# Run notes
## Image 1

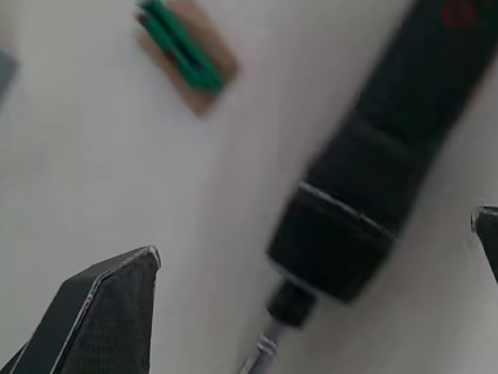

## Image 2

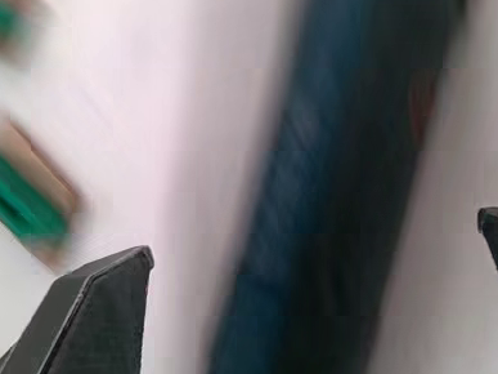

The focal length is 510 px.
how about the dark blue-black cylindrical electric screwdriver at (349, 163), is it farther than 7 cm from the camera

Yes.

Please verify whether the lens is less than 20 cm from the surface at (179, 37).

Yes.

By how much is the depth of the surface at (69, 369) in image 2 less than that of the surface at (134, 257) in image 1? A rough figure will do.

3 cm.

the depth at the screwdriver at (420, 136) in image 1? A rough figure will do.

Approx. 15 cm.

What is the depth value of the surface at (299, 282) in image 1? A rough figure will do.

Approx. 16 cm.

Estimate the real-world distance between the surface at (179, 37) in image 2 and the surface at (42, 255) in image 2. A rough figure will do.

Approx. 8 cm.

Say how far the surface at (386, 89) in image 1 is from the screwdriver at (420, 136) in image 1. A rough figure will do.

Approx. 2 cm.

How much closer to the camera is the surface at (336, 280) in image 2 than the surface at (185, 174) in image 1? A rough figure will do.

10 cm.

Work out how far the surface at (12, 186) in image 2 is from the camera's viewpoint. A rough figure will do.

Approx. 16 cm.

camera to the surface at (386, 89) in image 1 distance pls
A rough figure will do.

Approx. 15 cm.

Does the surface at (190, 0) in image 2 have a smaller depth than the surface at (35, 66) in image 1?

Yes.

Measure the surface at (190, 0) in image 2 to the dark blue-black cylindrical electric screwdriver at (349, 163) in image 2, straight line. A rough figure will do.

Approx. 8 cm.

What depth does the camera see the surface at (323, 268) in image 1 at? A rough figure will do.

Approx. 15 cm.

